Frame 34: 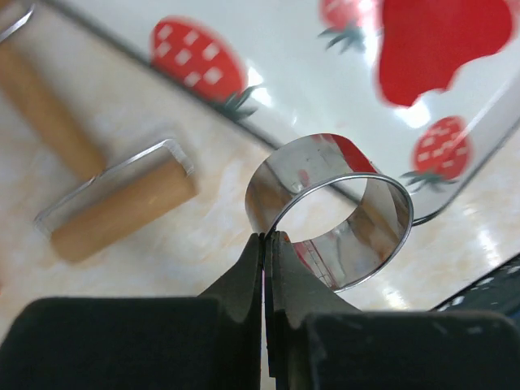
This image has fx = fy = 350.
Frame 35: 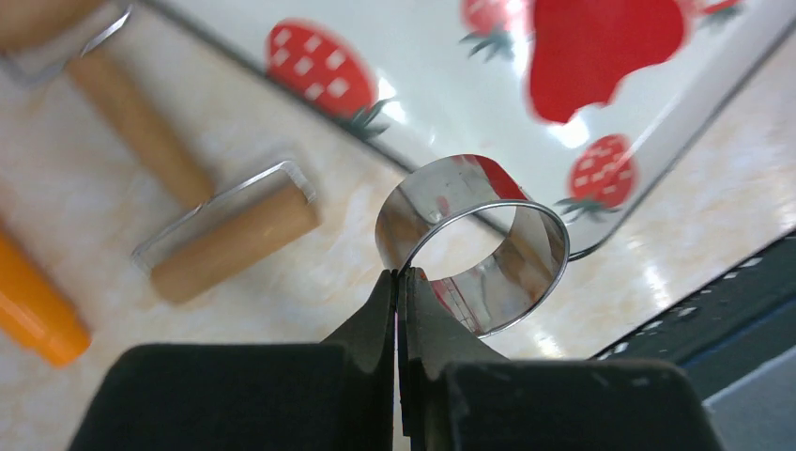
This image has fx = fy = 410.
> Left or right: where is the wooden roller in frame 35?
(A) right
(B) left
(B) left
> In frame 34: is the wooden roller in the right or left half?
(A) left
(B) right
(A) left
